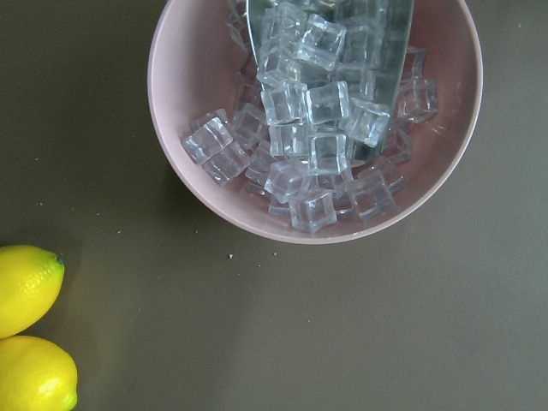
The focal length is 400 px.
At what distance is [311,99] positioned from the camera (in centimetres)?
24.7

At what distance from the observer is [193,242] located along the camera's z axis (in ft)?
1.11

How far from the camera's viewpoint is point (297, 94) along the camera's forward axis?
24.9cm

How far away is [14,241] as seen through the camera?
13.71 inches

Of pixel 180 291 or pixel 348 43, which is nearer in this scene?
pixel 348 43

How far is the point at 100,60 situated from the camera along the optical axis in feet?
1.14

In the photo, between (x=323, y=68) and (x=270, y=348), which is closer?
(x=323, y=68)

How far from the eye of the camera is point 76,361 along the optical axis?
343 mm

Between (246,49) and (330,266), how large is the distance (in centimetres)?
18.6

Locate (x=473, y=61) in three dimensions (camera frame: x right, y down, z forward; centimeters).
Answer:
(11.8, -8.5, 23.5)

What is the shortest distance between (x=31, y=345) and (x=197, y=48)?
0.26 metres

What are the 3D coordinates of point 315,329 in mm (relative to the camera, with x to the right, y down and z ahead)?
(34, 105, 332)

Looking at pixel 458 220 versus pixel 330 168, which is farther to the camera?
pixel 458 220

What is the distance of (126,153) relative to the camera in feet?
1.13

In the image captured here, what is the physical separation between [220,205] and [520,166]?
0.819 feet

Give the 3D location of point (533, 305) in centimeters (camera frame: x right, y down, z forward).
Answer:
(21.1, 8.3, 32.2)

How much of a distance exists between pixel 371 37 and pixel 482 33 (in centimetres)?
14.7

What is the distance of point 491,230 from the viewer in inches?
12.80

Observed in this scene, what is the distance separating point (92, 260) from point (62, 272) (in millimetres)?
28

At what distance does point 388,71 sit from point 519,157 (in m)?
0.16

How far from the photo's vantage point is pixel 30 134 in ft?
1.15
